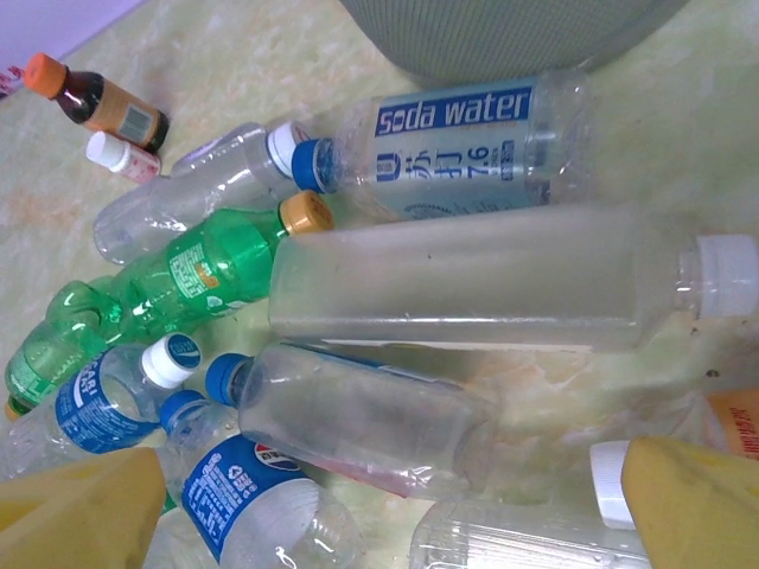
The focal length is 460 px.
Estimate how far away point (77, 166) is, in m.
0.481
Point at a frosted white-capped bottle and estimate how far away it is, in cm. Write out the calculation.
Location: (474, 279)
Opposite edges: (514, 211), (514, 347)
Size in pixels = 347 - 211 = 136 px
Actual size ≈ 5.5 cm
Depth = focal length · actual size / size in pixels = 460 · 5.5 / 136 = 18.6 cm
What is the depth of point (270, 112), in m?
0.354
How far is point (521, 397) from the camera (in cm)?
22.1
